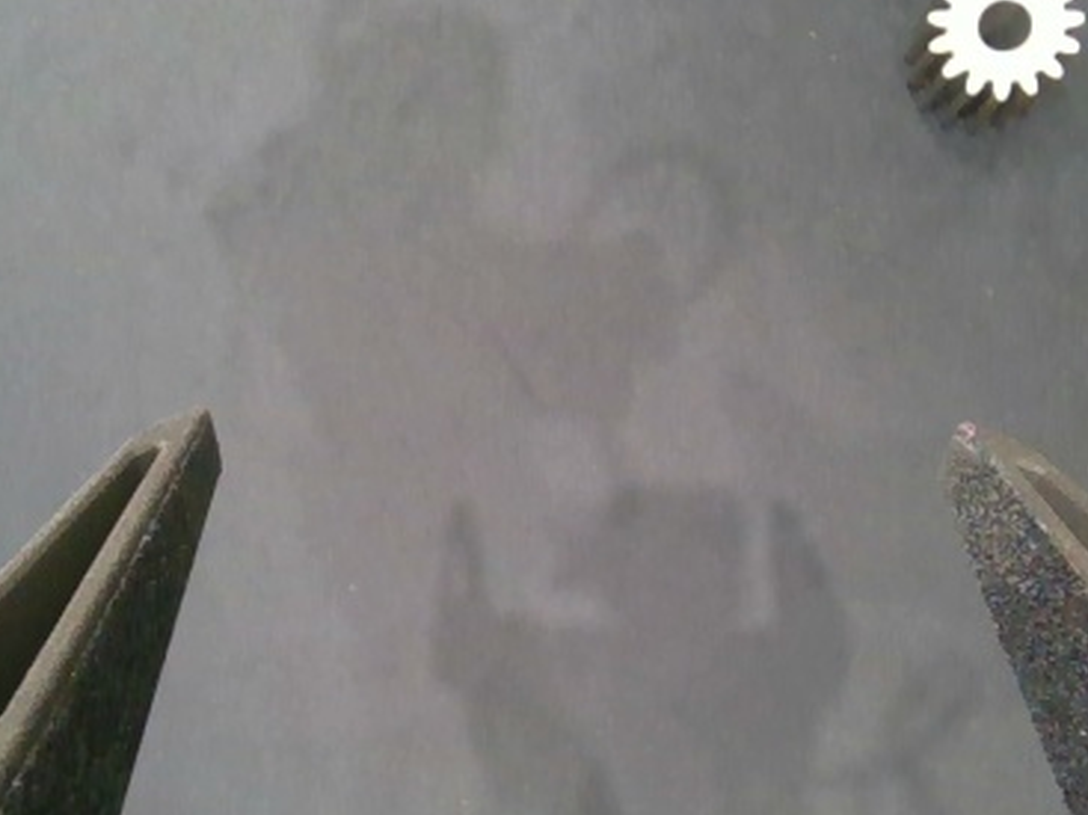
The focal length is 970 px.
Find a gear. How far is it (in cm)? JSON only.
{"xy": [997, 34], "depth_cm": 28.3}
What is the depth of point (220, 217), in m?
0.329
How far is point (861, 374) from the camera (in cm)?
30.5
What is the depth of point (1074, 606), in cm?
9.7
